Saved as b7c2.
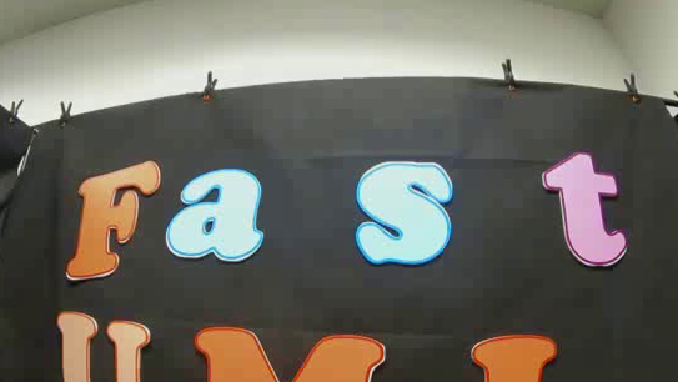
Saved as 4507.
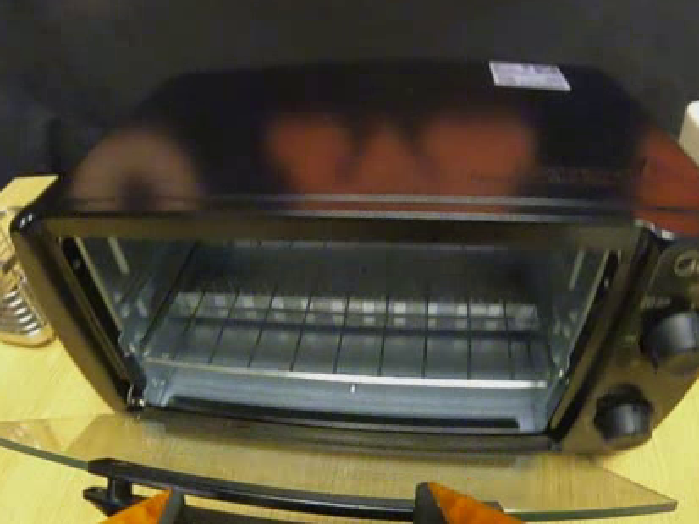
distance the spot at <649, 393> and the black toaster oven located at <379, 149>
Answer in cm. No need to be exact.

17 centimeters

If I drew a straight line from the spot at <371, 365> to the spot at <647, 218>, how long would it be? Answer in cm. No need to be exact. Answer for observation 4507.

18 centimeters

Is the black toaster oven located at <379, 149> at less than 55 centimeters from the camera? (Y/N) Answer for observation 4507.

Y

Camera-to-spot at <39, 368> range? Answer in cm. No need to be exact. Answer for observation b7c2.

70 centimeters

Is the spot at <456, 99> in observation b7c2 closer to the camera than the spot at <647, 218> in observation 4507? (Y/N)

N

